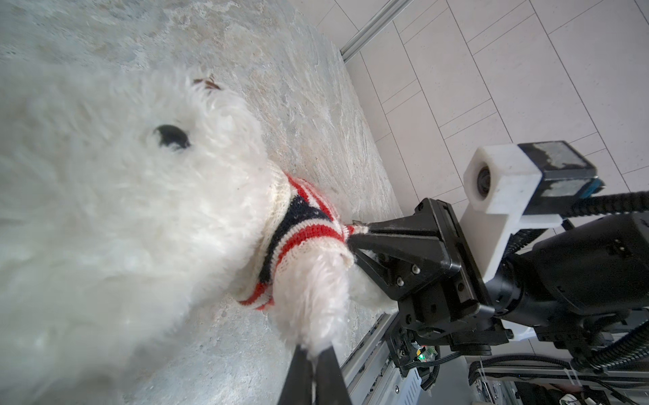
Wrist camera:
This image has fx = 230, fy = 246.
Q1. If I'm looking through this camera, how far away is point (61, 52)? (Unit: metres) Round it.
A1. Approx. 0.17 m

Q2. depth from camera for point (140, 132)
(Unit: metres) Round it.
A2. Approx. 0.08 m

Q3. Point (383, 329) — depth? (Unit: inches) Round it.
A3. Approx. 15 in

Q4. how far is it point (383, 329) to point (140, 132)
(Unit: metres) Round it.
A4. Approx. 0.42 m

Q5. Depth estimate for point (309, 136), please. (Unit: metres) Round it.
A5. Approx. 0.42 m

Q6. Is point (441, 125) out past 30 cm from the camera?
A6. Yes

